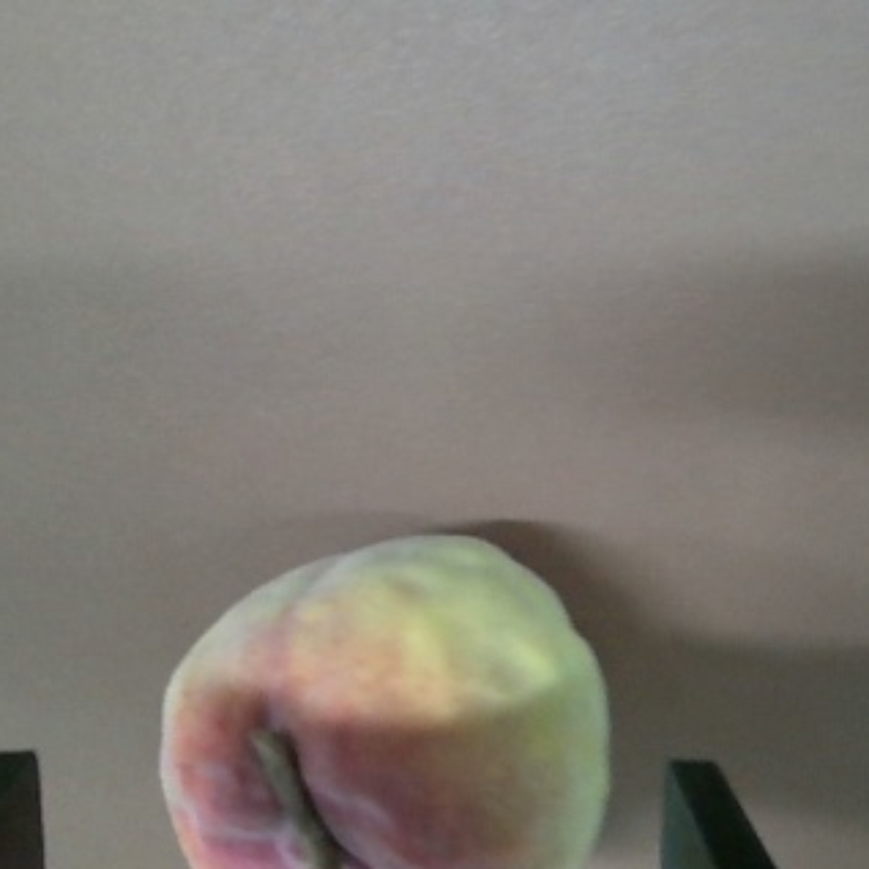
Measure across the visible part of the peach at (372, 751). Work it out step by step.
True size ≈ 7.9 cm
Opposite edges: (162, 751), (608, 751)
Size in pixels = 608 − 162 = 446 px
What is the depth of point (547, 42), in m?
0.196
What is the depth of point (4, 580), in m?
0.268
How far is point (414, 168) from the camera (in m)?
0.209
